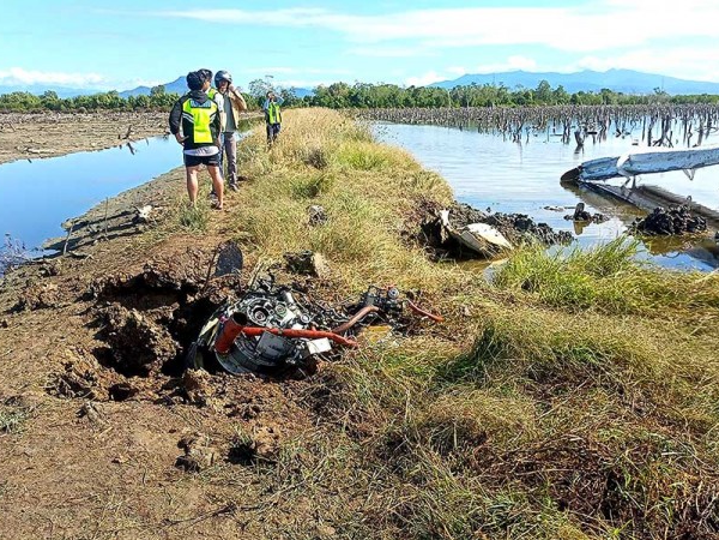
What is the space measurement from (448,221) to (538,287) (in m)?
4.32

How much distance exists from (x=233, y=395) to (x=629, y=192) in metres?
15.2

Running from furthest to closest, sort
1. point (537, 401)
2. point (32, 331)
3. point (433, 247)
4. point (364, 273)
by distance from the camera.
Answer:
point (433, 247) > point (364, 273) > point (32, 331) > point (537, 401)

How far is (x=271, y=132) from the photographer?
52.4 feet

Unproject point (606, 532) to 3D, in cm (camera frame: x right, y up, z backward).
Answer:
(102, -108, -274)

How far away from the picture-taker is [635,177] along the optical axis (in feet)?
57.1

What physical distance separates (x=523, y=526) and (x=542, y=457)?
45 centimetres

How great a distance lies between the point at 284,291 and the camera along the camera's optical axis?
506cm

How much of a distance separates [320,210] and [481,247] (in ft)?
7.64

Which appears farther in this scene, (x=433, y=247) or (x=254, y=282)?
(x=433, y=247)

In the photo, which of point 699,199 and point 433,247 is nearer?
point 433,247

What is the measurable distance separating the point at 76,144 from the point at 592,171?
69.3 ft

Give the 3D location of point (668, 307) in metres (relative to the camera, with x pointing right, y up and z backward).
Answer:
(2.59, -0.32, -5.60)

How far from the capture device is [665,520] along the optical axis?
2784 millimetres

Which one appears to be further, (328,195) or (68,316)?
(328,195)

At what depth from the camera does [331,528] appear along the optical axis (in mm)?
2958

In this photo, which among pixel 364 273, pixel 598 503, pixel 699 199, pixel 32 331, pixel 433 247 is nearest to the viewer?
pixel 598 503

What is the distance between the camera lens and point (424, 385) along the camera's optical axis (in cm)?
404

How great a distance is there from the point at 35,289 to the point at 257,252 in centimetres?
231

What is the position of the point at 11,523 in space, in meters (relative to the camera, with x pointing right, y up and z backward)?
(-1.56, -1.14, -2.89)

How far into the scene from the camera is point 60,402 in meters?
4.00

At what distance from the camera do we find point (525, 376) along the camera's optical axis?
402cm

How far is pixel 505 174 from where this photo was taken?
2014 cm
